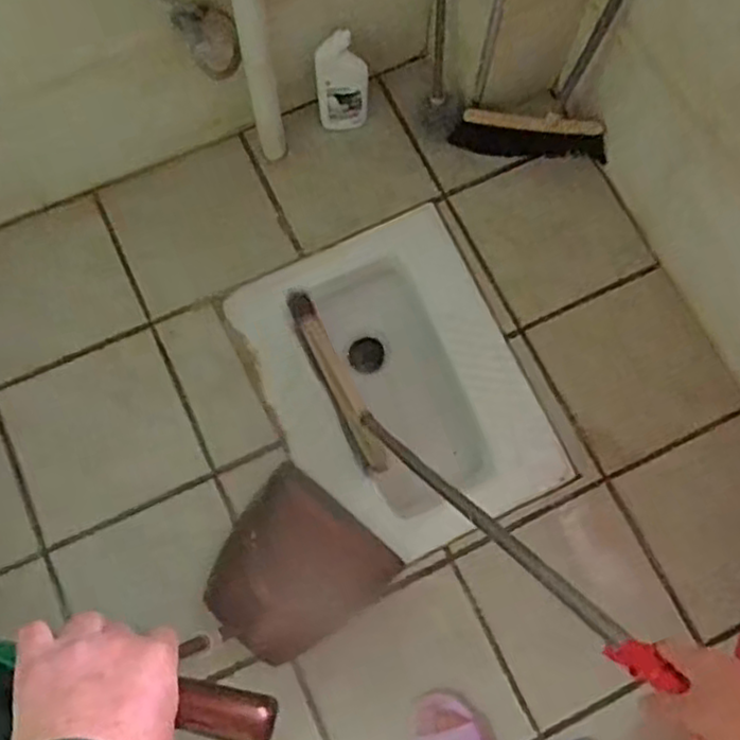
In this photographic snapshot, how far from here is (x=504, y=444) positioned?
1.346 metres

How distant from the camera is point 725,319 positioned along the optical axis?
129.3cm

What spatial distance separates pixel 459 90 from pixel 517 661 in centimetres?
103.7

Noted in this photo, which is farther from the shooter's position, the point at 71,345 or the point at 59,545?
the point at 71,345

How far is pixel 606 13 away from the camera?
1219mm

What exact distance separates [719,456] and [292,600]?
806mm

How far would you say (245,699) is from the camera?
405 millimetres

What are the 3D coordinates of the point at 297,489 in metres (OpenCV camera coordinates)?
(-0.123, 0.202, 1.245)

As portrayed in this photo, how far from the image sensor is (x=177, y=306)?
1.365 metres

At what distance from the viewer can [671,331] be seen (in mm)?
1377

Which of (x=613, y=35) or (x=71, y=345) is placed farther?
(x=71, y=345)

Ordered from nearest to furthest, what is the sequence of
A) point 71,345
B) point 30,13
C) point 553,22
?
point 30,13 < point 553,22 < point 71,345

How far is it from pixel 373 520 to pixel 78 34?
3.126 ft

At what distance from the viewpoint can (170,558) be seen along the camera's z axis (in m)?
1.268

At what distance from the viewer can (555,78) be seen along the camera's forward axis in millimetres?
1358

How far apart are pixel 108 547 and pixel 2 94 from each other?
2.573ft

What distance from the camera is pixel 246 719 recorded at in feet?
1.301

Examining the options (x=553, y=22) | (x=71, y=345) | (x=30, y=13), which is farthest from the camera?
(x=71, y=345)

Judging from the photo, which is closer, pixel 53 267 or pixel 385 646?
pixel 385 646

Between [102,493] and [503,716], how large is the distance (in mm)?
768

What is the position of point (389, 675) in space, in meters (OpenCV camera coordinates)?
(0.032, 0.505, 1.212)

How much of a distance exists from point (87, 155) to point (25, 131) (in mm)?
108

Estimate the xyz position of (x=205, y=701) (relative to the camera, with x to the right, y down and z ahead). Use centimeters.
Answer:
(-8.9, 17.8, 39.4)
